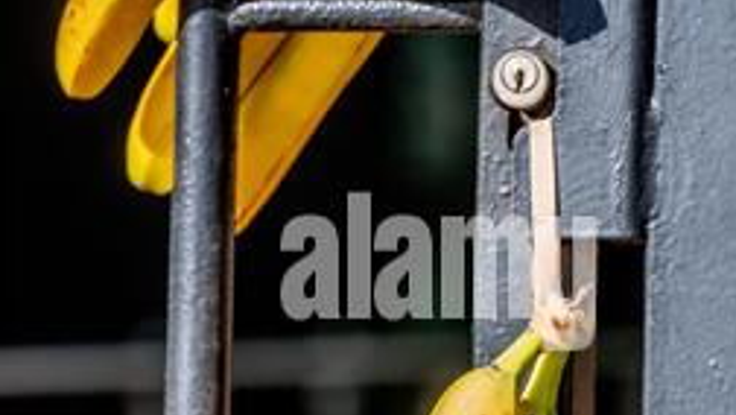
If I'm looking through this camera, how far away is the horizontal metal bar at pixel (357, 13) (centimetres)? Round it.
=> 137cm
